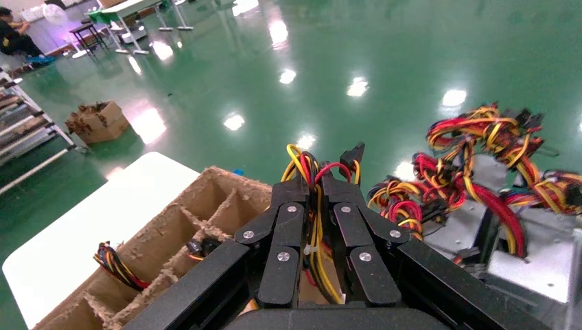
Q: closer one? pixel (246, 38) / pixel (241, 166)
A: Pixel (241, 166)
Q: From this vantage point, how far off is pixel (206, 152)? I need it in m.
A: 2.42 m
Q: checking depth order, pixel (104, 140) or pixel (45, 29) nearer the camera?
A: Pixel (104, 140)
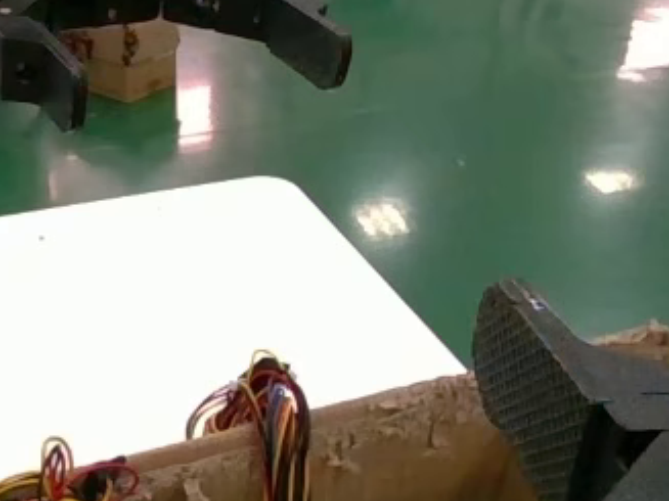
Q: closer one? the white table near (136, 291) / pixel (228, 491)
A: Pixel (228, 491)
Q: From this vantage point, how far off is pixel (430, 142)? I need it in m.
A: 3.06 m
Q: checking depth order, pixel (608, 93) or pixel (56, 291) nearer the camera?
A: Pixel (56, 291)
